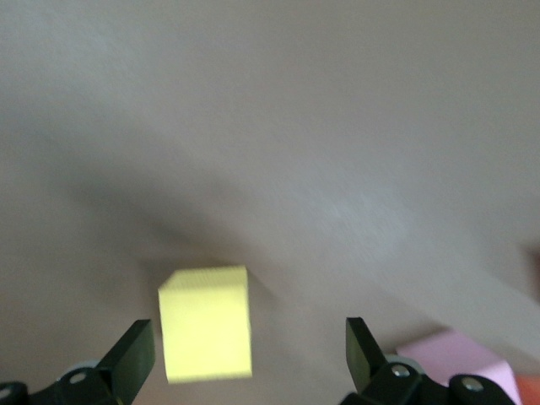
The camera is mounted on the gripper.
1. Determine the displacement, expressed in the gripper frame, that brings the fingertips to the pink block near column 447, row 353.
right: 6.1 in, down: 2.9 in and forward: 3.6 in
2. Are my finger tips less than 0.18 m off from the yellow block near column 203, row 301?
yes
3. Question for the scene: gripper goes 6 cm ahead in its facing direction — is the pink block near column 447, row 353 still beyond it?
yes
